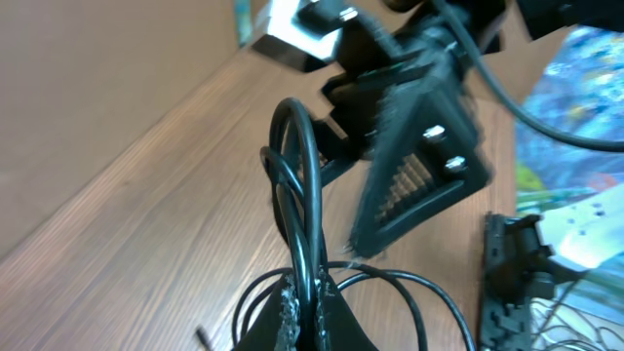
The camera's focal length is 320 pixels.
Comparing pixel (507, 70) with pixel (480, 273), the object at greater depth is pixel (507, 70).
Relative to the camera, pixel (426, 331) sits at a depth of 18.6 inches.
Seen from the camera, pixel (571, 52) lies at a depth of 28.4 inches.
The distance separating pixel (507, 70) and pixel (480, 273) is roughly 21.3 inches.
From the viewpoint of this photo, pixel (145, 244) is 21.4 inches away.
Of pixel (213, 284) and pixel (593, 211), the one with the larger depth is pixel (213, 284).
